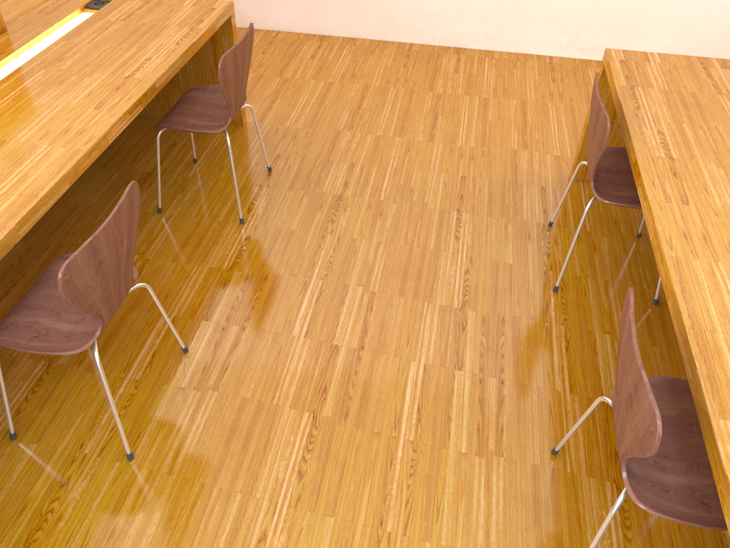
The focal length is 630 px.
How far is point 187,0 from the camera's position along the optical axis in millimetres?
2859

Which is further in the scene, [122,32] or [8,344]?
[122,32]

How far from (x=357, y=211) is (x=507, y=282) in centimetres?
72

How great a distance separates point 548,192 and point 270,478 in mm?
1808

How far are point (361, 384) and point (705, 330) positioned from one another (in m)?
1.01

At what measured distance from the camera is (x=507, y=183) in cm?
290

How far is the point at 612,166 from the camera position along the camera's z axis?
2.32 m

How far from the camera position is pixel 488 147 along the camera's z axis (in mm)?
3137

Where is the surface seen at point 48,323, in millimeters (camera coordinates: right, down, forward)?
(-836, 131, 1669)

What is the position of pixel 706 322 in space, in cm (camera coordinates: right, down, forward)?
(76, 11, 141)

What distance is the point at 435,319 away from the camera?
2.24m

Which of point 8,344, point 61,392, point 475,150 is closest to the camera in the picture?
point 8,344

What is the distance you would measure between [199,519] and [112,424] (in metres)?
0.43

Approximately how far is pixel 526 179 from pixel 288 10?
214 centimetres

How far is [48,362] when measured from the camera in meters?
2.05

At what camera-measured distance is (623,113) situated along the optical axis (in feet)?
7.06

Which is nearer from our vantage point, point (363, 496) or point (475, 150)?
point (363, 496)

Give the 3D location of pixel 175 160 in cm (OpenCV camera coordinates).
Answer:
(-89, -53, 297)

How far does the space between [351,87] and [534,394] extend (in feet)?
7.34

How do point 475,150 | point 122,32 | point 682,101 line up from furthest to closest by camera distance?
point 475,150 → point 122,32 → point 682,101

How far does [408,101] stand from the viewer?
3484 millimetres

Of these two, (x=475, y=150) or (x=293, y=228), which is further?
(x=475, y=150)

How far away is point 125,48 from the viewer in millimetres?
2444
